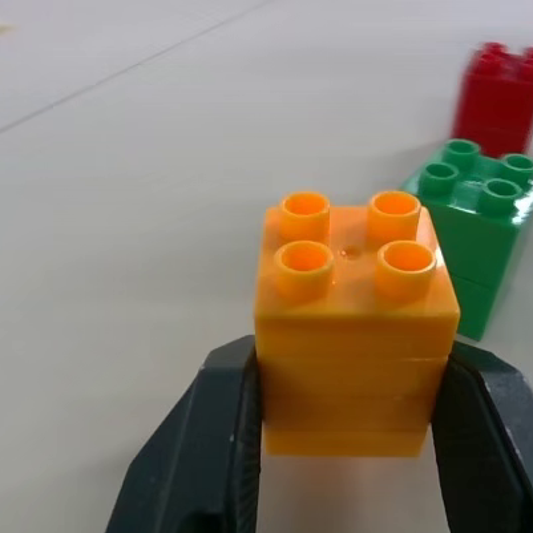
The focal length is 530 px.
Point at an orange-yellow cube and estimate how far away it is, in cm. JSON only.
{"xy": [352, 326], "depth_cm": 8.2}
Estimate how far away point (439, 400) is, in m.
0.09
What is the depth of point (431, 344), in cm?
8.4
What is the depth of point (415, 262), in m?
0.09
